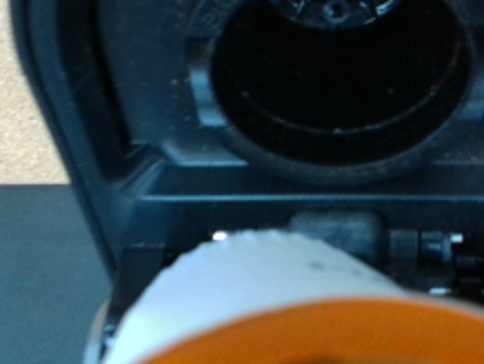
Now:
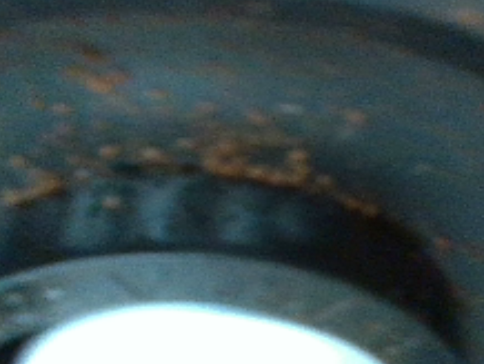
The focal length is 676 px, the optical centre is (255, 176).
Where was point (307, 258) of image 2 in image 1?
out of view
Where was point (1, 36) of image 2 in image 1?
out of view
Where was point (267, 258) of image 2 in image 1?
out of view
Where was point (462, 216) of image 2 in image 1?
out of view
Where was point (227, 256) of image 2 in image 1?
out of view
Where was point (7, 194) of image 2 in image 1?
out of view
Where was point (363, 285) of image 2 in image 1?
out of view
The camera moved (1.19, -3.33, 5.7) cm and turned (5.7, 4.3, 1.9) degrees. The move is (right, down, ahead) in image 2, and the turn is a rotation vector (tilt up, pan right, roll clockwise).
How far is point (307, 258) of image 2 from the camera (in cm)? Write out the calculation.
In image 1: out of view, so can't triangulate
Depth ≈ 5.4 cm
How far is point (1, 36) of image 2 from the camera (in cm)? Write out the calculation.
In image 1: out of view, so can't triangulate
Depth ≈ 4.8 cm
